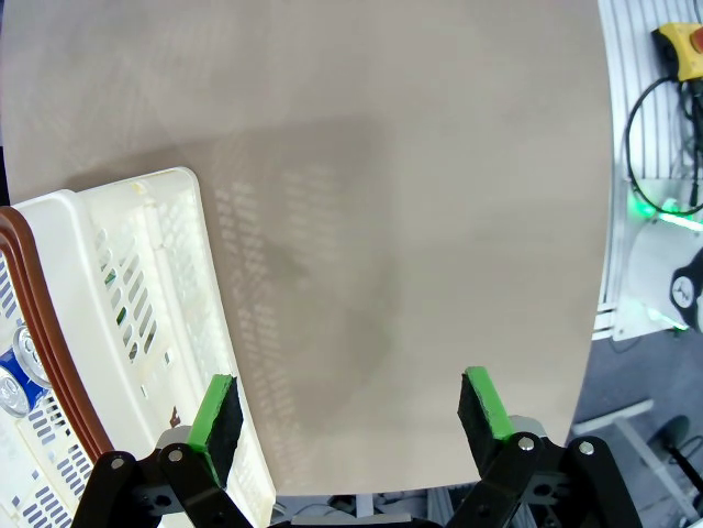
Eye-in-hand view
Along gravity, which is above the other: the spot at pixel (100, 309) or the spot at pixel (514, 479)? The spot at pixel (514, 479)
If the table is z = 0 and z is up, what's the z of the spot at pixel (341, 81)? 0.0 cm
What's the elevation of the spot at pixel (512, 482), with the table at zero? 25.8 cm
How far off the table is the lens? 31.5 cm
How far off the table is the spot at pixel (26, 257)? 20.3 cm
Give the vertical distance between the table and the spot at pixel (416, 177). 0.0 cm
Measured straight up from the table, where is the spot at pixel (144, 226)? 10.0 cm
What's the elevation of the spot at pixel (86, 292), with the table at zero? 17.4 cm
